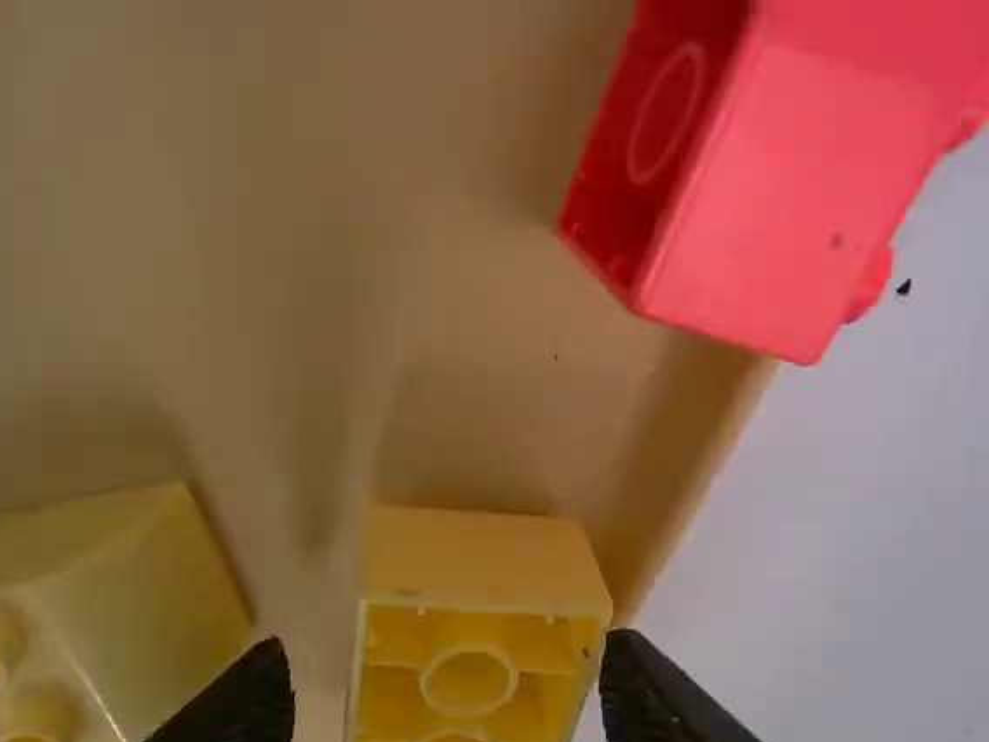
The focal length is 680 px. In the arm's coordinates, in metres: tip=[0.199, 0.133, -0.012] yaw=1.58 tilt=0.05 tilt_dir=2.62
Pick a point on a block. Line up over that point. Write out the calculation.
Block: at (46, 634)
Where the gripper would land: (450, 671)
Gap right in the picture ≈ -0.053 m
Gap up in the picture ≈ 0.010 m
Picture right, in the arm's axes = (cos(yaw), sin(yaw)) = (cos(1.58), sin(1.58)) = (-0.009, 1.000)
Picture up, in the arm's axes = (-sin(yaw), cos(yaw)) = (-1.000, -0.009)
Move = gap right × picture right + gap up × picture up = -0.053 × (-0.009, 1.000) + 0.010 × (-1.000, -0.009) = (-0.010, -0.053) m
New position = tip + move = (0.199, 0.133) + (-0.010, -0.053) = (0.189, 0.080) m
Distance to move = √((-0.010)² + (-0.053)²) = 0.054 m
Lined up to begin with (within 0.02 m)? 0.054 ≥ 0.02, so no
